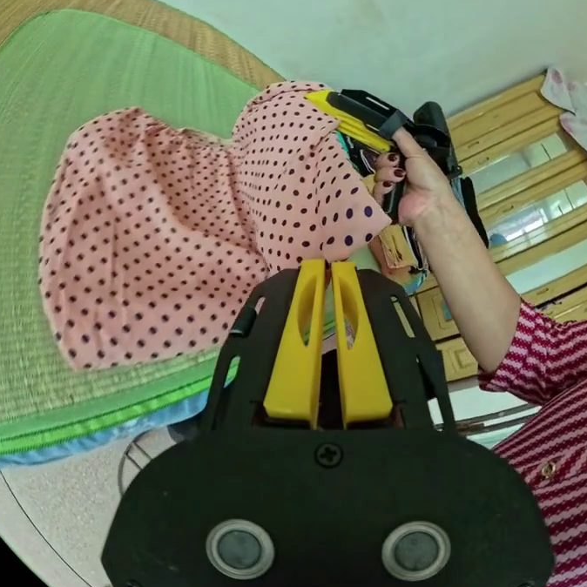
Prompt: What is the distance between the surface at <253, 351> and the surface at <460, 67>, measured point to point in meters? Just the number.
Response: 2.16

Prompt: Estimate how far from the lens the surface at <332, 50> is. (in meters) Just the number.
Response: 0.87

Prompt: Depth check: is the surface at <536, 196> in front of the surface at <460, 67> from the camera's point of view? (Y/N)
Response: N

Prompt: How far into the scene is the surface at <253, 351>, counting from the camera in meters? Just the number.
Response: 0.08

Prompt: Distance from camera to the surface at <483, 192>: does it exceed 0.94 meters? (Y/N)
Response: Y

